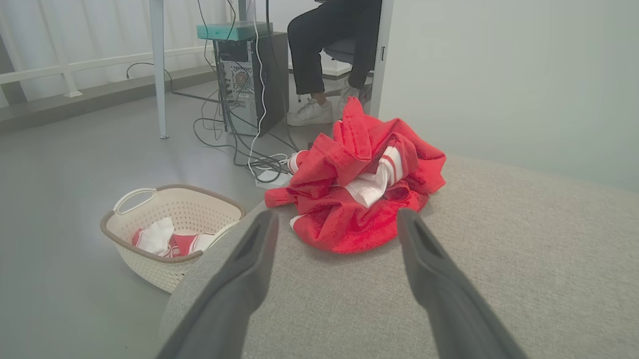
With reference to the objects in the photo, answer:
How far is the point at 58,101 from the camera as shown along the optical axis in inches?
75.60

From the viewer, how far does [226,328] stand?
6.6 centimetres

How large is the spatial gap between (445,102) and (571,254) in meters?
0.611

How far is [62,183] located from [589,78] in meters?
1.770

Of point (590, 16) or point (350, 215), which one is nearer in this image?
point (350, 215)

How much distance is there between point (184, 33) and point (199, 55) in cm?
19.4

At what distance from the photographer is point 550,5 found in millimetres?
630

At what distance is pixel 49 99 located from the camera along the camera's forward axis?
76.16 inches

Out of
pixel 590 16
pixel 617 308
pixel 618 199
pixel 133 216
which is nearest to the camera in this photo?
pixel 617 308

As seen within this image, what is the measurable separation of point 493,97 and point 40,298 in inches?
49.41

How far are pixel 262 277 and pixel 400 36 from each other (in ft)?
2.849

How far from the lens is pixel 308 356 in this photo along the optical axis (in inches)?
9.21

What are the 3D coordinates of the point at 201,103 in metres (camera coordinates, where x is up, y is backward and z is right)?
(0.531, -2.206, -0.825)

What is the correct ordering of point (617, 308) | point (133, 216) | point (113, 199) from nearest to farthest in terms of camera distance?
1. point (617, 308)
2. point (133, 216)
3. point (113, 199)

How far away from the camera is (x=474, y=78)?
76.2 centimetres

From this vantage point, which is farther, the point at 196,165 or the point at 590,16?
the point at 196,165

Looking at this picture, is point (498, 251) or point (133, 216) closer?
point (498, 251)

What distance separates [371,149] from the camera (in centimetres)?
30.3

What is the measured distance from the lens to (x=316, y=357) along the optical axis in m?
0.233

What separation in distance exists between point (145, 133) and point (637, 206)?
1950 mm

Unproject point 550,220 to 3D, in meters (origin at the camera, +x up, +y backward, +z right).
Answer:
(-0.050, -0.347, 0.288)

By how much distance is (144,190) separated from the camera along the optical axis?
2.707 ft

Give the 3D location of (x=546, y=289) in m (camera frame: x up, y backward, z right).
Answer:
(-0.103, -0.257, 0.213)
